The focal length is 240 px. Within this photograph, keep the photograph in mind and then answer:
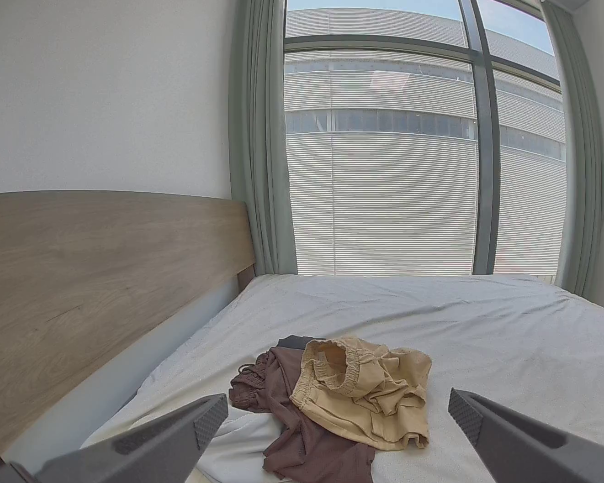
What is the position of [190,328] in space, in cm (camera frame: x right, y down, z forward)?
(-42.7, 31.3, 81.5)

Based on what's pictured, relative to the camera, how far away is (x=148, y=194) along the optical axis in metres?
0.684

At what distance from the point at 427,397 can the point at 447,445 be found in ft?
0.437

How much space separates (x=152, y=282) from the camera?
645 mm

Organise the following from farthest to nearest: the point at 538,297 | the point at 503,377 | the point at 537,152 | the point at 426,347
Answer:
the point at 537,152 → the point at 538,297 → the point at 426,347 → the point at 503,377

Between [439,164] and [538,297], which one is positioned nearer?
[538,297]

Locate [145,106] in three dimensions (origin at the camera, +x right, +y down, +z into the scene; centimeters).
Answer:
(-53.8, -47.0, 69.3)

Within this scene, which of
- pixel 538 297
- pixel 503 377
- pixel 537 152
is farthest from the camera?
pixel 537 152

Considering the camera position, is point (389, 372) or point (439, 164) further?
point (439, 164)

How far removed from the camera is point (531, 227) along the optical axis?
1.281 meters

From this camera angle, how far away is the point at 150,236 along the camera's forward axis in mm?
668

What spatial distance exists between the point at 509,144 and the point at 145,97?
2.088 m

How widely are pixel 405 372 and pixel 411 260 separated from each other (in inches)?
49.33

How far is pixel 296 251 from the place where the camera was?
163.4cm

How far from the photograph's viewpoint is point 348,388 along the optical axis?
37.7 centimetres

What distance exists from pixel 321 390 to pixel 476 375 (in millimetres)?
406

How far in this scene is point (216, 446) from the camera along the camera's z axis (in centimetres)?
28.4

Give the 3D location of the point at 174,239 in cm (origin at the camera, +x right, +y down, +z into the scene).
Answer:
(-44.5, -1.5, 78.8)

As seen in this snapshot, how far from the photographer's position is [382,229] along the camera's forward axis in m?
1.555

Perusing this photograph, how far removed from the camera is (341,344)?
0.457m

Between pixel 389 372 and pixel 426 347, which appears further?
pixel 426 347

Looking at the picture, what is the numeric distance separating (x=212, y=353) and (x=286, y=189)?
1.056m

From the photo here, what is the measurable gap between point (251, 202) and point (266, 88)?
70.9cm
